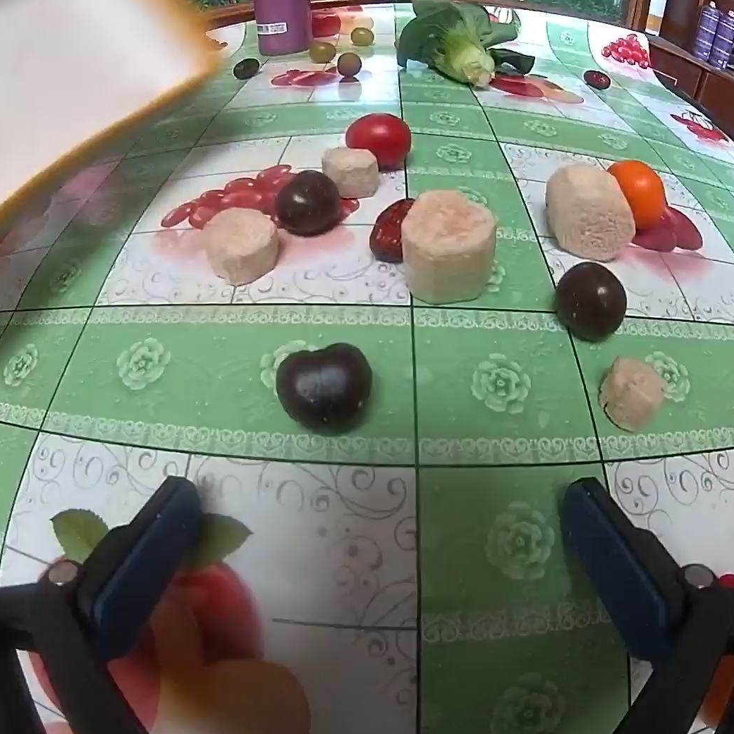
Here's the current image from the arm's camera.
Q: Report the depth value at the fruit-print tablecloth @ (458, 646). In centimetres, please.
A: Roughly 9 centimetres
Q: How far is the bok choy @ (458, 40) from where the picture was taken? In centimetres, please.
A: Roughly 28 centimetres
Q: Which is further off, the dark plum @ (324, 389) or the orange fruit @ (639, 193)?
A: The orange fruit
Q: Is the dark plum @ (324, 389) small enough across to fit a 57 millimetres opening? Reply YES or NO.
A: YES
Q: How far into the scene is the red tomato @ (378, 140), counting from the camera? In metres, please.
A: Roughly 0.19 metres
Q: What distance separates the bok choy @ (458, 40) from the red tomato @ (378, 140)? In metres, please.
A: Roughly 0.19 metres
